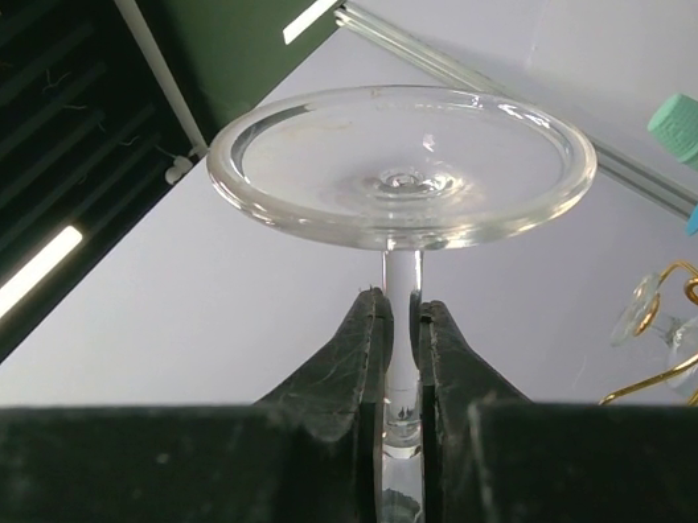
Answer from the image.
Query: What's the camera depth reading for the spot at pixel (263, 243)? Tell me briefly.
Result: 81.8cm from the camera.
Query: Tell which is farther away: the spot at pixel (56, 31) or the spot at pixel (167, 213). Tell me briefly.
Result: It would be the spot at pixel (56, 31).
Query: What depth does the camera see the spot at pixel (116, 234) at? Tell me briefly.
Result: Around 218.7cm.
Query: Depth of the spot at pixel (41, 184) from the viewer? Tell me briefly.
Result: It's roughly 186.9cm from the lens.
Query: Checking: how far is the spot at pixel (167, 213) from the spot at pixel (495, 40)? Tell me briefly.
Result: About 54.0cm apart.
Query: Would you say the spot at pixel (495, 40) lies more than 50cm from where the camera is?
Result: yes
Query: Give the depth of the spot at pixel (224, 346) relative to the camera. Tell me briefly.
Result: Roughly 76.8cm from the viewpoint.
